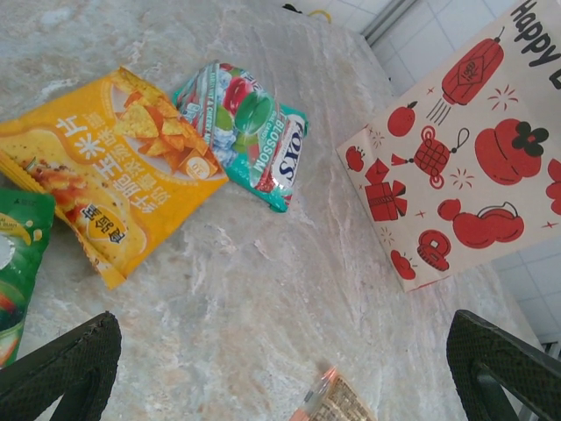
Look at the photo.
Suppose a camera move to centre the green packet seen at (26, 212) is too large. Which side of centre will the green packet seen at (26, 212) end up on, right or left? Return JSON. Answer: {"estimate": "right"}
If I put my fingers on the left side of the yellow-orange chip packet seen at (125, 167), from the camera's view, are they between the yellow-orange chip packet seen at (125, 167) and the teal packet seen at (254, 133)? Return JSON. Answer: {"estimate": "no"}
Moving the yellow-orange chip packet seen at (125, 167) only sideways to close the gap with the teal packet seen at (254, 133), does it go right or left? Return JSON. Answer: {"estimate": "right"}
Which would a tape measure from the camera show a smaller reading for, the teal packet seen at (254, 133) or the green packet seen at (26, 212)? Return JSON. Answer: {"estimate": "the green packet"}
